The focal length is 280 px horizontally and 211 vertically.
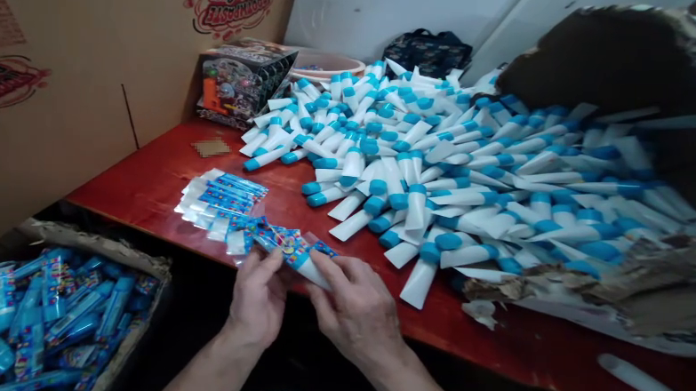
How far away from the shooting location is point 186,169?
475 millimetres

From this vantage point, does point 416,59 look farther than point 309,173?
Yes

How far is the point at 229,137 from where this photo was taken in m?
0.565

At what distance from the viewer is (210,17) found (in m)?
0.416

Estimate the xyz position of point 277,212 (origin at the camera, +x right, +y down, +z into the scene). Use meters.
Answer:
(-0.125, 0.040, 0.496)

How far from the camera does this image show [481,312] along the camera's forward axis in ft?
1.624

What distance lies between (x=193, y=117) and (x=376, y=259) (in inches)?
21.72

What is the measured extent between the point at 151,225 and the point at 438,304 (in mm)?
438

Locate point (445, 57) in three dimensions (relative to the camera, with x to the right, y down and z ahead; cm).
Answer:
(27.2, -51.3, 79.7)

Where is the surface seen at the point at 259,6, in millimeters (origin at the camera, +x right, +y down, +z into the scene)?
(-205, -615, 563)

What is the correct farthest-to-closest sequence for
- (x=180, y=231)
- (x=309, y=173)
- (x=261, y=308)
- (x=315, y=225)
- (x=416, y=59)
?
1. (x=416, y=59)
2. (x=309, y=173)
3. (x=315, y=225)
4. (x=180, y=231)
5. (x=261, y=308)

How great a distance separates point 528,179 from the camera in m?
0.635

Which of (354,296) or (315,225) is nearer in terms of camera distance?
(354,296)

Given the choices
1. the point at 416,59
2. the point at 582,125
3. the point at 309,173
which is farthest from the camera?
the point at 416,59

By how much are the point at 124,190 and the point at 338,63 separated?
820 mm

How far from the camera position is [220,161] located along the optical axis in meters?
0.514

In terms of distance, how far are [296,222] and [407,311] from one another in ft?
0.700

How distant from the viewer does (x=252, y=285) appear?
0.300 meters

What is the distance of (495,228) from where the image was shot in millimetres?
524

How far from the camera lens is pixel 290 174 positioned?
0.554 metres

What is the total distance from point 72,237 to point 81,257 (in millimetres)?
112

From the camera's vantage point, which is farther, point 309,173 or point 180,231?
point 309,173

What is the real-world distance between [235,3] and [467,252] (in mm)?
734
